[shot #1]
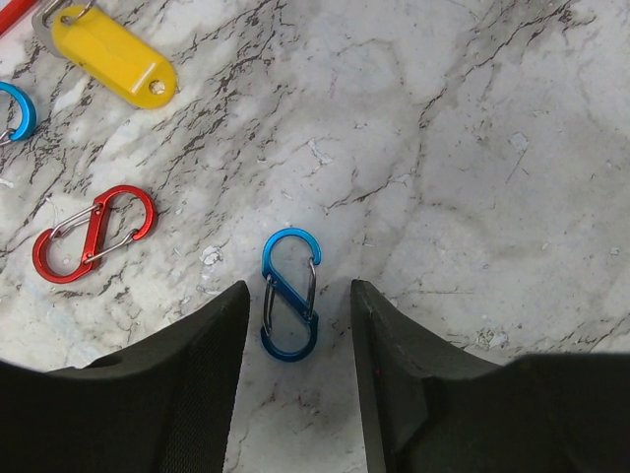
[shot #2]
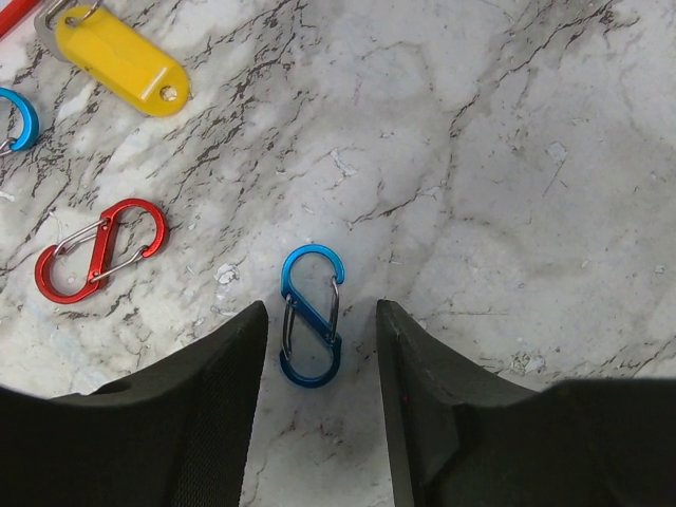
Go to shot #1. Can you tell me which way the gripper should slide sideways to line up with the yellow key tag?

left

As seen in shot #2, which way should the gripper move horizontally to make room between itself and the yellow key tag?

right

